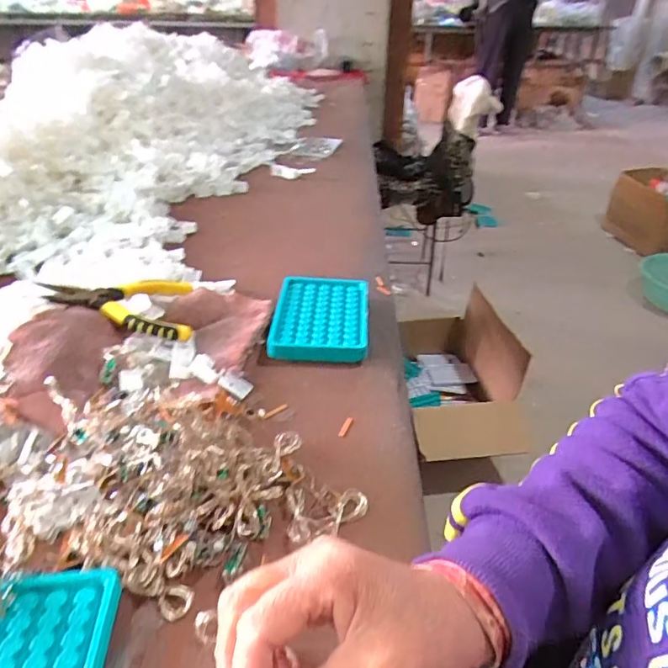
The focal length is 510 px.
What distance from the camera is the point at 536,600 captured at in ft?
0.80

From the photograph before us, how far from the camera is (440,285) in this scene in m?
2.07

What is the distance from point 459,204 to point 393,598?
1873mm

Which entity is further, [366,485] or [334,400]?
[334,400]

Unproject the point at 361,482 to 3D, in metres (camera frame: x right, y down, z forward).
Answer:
(0.020, 0.111, 0.383)

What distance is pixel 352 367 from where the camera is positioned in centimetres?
50.2

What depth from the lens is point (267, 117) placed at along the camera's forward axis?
4.241ft

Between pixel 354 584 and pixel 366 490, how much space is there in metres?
0.17

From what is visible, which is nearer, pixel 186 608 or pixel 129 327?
pixel 186 608

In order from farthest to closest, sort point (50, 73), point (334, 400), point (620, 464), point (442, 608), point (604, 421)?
1. point (50, 73)
2. point (334, 400)
3. point (604, 421)
4. point (620, 464)
5. point (442, 608)

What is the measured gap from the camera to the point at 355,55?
2049mm

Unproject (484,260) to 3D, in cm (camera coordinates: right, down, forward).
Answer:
(67.6, -33.1, 230.8)

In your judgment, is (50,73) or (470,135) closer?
(50,73)

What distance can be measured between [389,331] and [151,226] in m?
0.39

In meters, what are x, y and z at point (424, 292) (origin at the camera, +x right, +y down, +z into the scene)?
(0.368, -0.169, 2.087)

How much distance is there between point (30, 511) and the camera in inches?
13.75

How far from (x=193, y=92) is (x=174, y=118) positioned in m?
0.15

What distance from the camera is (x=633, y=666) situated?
230 millimetres

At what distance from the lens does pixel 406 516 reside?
0.36 metres

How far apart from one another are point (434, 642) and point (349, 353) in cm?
30.9

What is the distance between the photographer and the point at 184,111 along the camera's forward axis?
1060 millimetres

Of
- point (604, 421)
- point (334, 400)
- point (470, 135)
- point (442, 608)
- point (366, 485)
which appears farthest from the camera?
point (470, 135)

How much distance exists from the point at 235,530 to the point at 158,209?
2.064 ft
